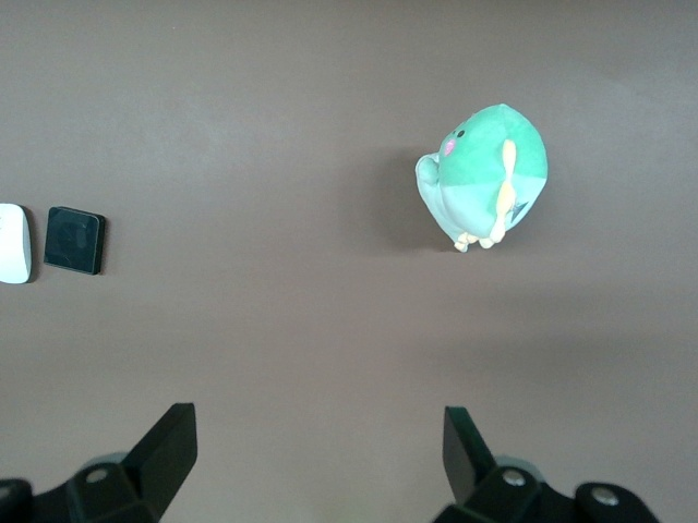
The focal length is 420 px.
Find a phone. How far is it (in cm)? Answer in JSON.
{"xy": [74, 240], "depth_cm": 57.9}
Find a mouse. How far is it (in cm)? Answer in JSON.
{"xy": [12, 243], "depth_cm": 58.1}
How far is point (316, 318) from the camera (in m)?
0.597
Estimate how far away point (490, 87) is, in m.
0.542
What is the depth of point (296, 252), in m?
0.584
